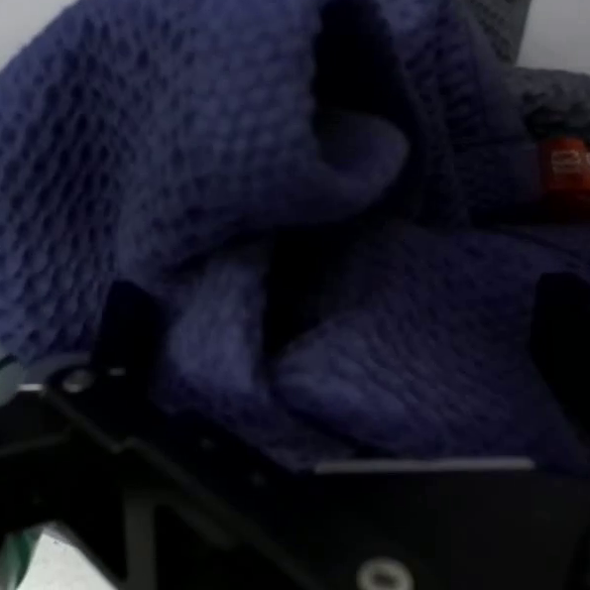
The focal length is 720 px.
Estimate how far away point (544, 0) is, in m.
0.19
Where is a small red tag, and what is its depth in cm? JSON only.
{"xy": [582, 189], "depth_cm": 16.7}
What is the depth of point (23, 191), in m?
0.14
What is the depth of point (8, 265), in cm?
14.0
